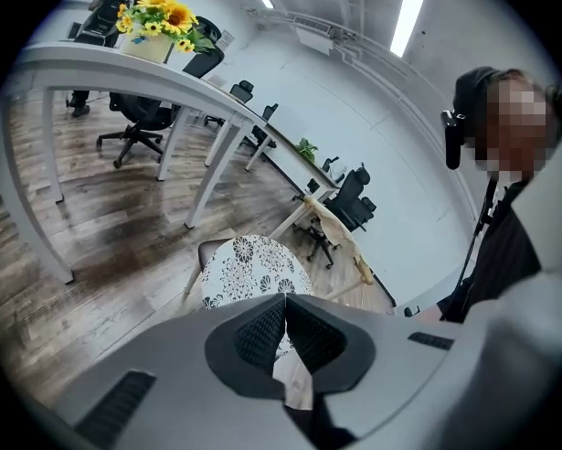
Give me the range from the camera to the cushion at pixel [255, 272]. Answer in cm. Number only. 42.6
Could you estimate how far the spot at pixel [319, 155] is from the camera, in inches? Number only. 104.1
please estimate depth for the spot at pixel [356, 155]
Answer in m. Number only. 2.400
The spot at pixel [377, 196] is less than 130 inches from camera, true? yep
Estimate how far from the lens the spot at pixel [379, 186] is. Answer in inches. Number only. 93.9
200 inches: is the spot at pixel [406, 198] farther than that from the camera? nope
